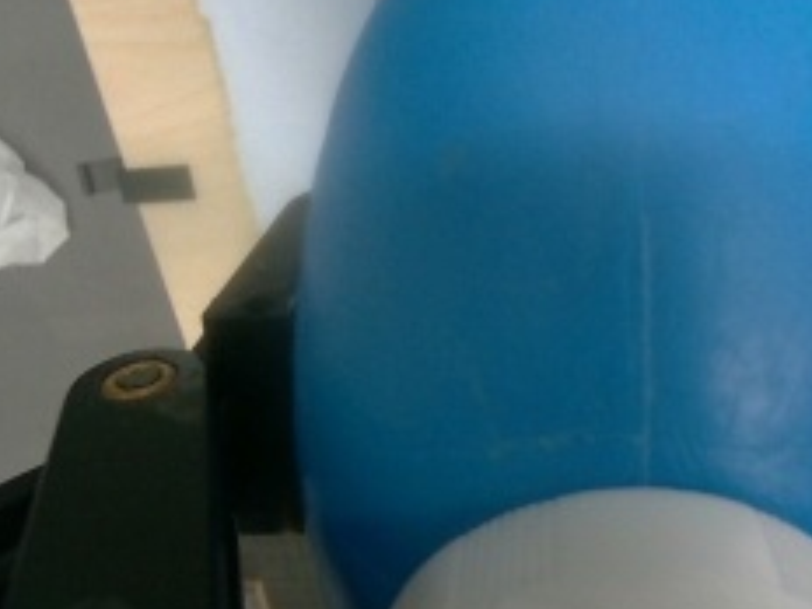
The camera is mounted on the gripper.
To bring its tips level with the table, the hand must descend 29.5 centimetres.
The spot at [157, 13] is 0.0 centimetres above the table.
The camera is 39.9 centimetres above the table.
